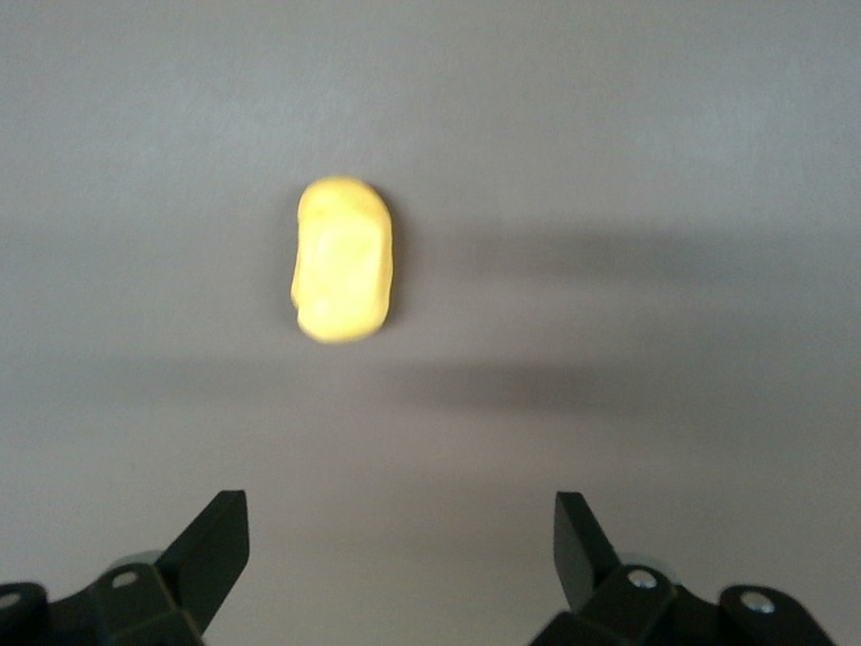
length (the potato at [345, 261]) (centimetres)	9.0
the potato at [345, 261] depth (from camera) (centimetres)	27.6
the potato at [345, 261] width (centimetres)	5.2
